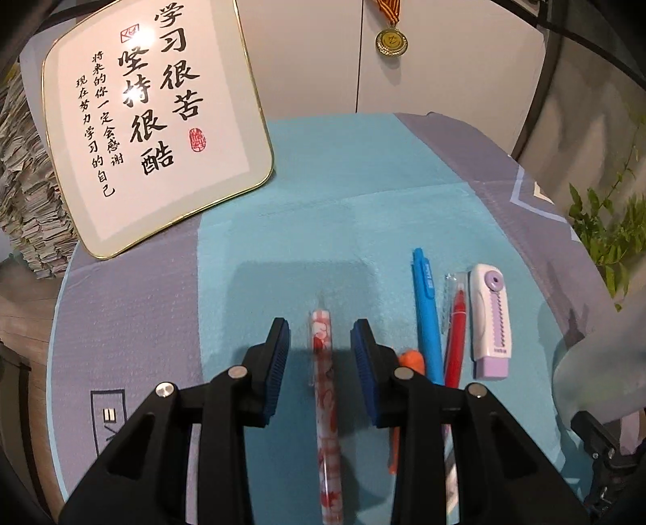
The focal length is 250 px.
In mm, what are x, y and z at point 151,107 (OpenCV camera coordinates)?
(-133, -121, 127)

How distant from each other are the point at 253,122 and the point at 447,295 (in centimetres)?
19.4

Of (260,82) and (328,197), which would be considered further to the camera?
(260,82)

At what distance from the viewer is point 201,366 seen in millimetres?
119

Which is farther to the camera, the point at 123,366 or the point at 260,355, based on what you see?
the point at 123,366

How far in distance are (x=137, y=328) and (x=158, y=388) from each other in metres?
0.095

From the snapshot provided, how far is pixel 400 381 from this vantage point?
7.1cm

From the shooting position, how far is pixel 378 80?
0.404 meters

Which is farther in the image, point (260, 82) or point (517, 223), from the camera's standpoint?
point (260, 82)

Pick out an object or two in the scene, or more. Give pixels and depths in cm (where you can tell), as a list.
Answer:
- red-and-white patterned pen [325, 404]: 10.6 cm
- framed calligraphy board [154, 121]: 13.4 cm
- medal [391, 40]
- teal cloth [323, 202]: 19.2 cm
- blue pen [426, 315]: 13.0 cm
- red pen [456, 335]: 12.5 cm

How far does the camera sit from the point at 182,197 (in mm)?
171

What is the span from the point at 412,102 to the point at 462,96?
0.463 ft

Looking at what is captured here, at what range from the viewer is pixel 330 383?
11.2 centimetres

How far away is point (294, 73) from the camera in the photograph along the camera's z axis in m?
0.374

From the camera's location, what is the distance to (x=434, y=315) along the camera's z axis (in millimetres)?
129

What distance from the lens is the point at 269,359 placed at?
86 mm

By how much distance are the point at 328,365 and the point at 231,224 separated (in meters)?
0.125

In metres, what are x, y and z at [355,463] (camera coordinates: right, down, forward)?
(0.016, 0.098, 0.092)
